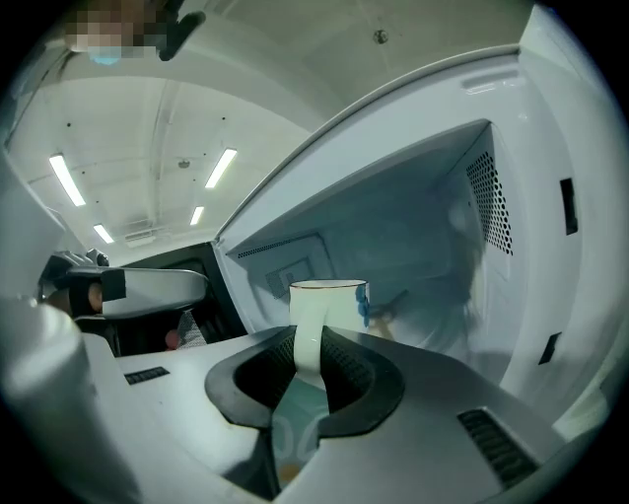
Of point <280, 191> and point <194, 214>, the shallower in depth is point <280, 191>.
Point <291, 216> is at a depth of 11.9 cm.
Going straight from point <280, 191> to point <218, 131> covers 350.3 cm.
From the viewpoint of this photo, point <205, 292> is 9.4 cm away.
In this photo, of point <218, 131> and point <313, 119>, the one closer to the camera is point <313, 119>.
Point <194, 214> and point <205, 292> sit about 468.6 cm from each other.
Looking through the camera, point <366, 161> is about 6.4 cm away.
